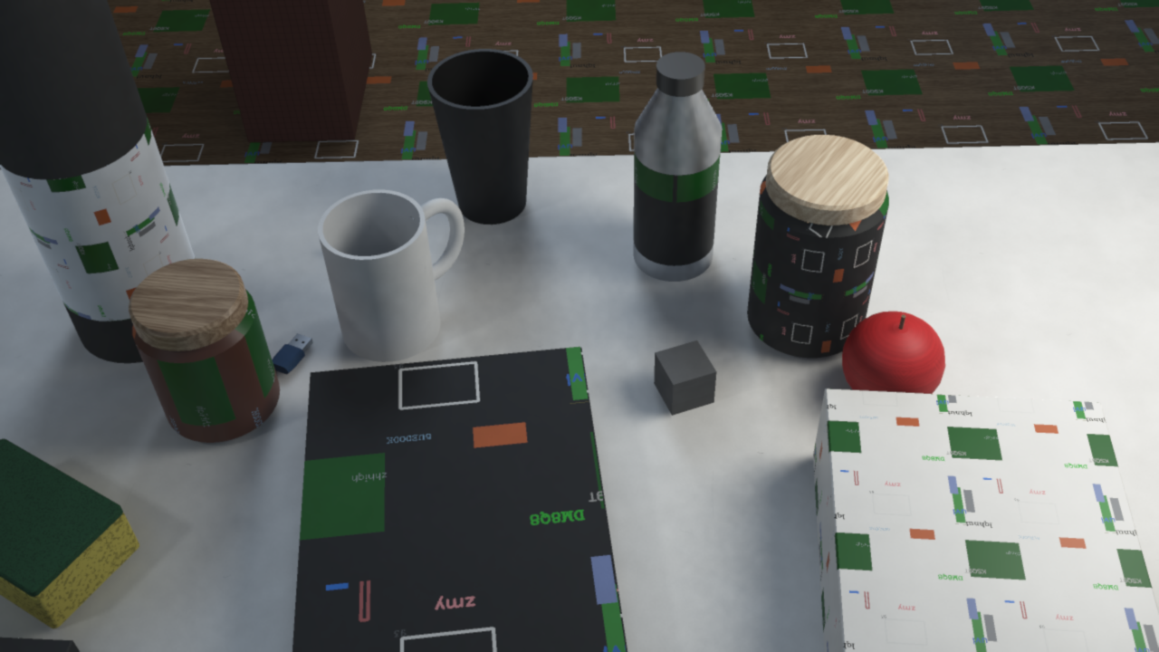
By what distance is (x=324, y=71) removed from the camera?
1.949m

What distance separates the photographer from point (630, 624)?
2.155 ft

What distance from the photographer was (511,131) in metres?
0.830

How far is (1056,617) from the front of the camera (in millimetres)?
584

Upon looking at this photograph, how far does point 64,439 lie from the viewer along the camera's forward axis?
758mm

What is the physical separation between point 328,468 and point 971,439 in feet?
1.181

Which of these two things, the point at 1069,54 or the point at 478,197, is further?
the point at 1069,54

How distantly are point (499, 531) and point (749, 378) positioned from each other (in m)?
0.208

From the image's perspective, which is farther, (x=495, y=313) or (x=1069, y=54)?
(x=1069, y=54)

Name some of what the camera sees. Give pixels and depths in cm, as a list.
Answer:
- sponge (55, 537): 65.9 cm
- cup (484, 131): 82.0 cm

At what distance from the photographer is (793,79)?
84.42 inches

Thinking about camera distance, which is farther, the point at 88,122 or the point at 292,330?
the point at 292,330

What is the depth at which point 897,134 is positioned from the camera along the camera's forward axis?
202.5cm

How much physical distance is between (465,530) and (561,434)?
0.084m

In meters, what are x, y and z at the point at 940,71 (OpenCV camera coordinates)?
(0.641, -0.453, 2.150)

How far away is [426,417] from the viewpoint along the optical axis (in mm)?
720

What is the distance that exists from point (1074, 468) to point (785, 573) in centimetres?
16.4

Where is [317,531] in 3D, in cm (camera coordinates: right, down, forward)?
(-14.4, 11.3, 66.5)
